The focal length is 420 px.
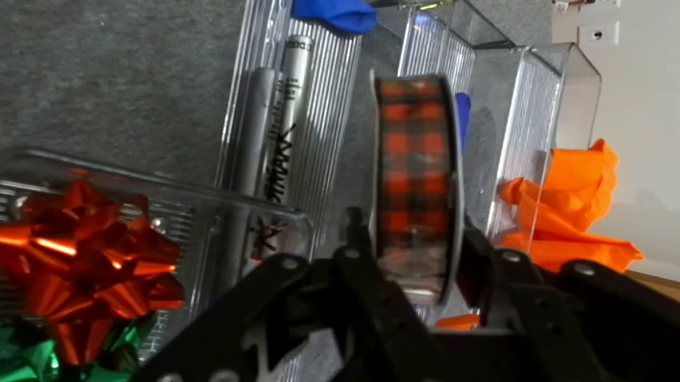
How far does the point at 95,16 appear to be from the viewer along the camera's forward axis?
16.5 cm

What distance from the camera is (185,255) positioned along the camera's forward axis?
0.201m

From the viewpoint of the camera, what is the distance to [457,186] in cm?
14.5

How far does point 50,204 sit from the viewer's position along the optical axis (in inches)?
6.19

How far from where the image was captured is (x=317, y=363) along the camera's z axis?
281mm

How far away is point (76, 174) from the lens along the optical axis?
0.546 ft

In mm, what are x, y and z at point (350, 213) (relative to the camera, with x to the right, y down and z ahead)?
(4, 9, 157)

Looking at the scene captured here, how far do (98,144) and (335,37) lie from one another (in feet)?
0.472

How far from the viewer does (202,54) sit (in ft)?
0.646

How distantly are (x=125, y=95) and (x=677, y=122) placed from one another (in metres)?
2.188

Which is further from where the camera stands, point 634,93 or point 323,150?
point 634,93

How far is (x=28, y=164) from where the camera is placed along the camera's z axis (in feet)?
0.509

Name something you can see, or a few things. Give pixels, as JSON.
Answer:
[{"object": "shiny orange-red bow", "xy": [88, 257]}, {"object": "clear divided organizer", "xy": [327, 113]}, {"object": "small clear container", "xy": [156, 180]}]

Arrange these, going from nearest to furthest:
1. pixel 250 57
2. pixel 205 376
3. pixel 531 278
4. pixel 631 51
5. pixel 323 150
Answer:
pixel 205 376 < pixel 531 278 < pixel 250 57 < pixel 323 150 < pixel 631 51

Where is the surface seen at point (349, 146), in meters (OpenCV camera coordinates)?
(0.006, -0.029, 0.270)

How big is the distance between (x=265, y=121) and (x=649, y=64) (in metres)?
2.105

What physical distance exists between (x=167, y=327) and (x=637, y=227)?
2275mm

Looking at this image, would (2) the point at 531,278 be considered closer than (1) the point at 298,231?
Yes
